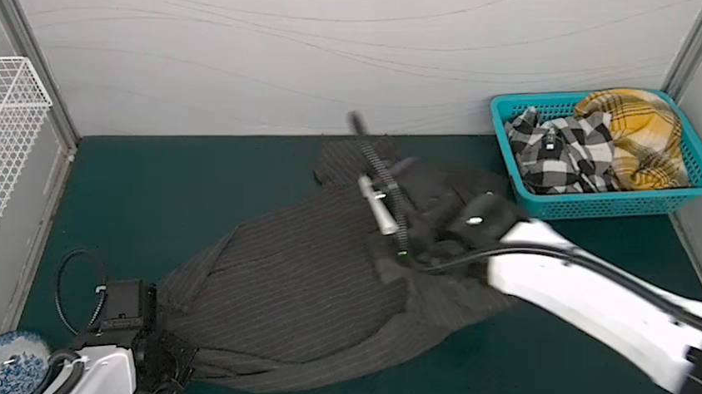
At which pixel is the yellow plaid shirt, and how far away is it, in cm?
(652, 155), 108.8 cm
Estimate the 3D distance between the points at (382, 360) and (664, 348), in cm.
50.2
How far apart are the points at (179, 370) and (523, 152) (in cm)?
69.4
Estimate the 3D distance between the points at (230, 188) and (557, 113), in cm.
65.8
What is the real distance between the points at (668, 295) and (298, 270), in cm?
63.0
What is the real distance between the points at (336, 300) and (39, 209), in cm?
63.1
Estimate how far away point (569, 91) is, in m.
1.175
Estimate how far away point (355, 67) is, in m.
1.152
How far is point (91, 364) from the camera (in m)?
0.592
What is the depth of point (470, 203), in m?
0.624
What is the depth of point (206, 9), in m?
1.055
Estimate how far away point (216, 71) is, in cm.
114.4
